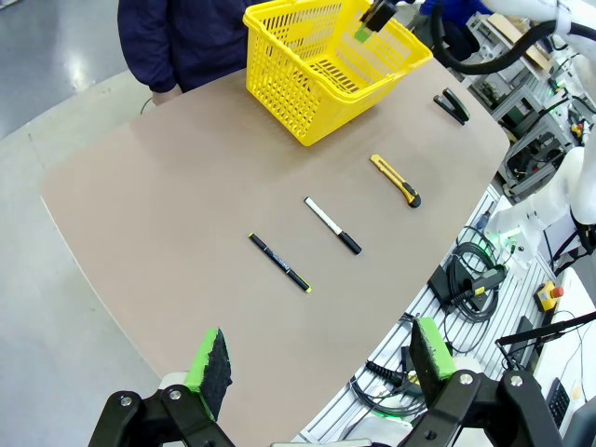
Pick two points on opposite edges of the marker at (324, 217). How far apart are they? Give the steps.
Actual span ≈ 13.5 cm
Edge pixels: (305, 198), (359, 252)
Span in pixels = √((359 − 305)² + (252 − 198)²) = 76 px
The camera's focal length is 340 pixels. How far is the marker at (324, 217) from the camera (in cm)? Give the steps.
Distance from the camera = focal length × actual span ÷ span in pixels = 340 × 13.5 ÷ 76 = 60.4 cm
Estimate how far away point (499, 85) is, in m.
2.23
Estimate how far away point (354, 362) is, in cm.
51.9
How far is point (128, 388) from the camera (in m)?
1.11
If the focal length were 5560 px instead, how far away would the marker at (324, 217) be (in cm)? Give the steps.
Distance from the camera = focal length × actual span ÷ span in pixels = 5560 × 13.5 ÷ 76 = 987.6 cm
